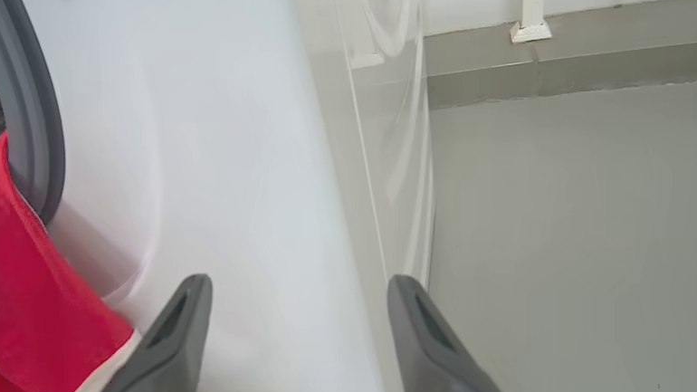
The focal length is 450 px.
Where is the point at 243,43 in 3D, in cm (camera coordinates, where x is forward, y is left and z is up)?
(16.3, 3.9, 5.4)

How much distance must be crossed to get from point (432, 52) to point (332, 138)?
0.931 m

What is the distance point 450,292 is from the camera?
0.579 metres

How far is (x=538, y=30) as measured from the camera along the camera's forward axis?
101.2 cm

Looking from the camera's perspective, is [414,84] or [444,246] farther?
[444,246]

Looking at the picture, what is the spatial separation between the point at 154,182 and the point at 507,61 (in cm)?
89.4

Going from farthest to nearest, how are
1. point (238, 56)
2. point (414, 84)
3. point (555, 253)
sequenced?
point (555, 253) > point (414, 84) > point (238, 56)

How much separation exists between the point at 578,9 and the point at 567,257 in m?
0.744

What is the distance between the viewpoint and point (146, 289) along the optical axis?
26.2 centimetres

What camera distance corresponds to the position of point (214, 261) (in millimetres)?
234

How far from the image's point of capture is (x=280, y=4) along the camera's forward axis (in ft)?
0.510

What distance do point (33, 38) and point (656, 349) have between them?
23.00 inches

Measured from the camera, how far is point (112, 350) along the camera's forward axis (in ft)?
0.885

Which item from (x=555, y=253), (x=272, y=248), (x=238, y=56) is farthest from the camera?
(x=555, y=253)

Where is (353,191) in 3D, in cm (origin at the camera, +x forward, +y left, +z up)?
(21.7, -0.1, 0.2)

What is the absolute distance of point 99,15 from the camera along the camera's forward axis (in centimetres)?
18.0

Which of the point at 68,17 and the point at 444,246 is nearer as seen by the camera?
the point at 68,17

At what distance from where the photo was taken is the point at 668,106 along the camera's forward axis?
86.3 centimetres

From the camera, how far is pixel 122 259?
271 mm

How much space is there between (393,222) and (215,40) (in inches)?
7.17

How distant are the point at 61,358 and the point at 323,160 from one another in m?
0.236

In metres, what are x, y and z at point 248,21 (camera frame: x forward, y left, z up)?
(0.159, 0.035, 0.060)

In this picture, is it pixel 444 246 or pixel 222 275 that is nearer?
pixel 222 275
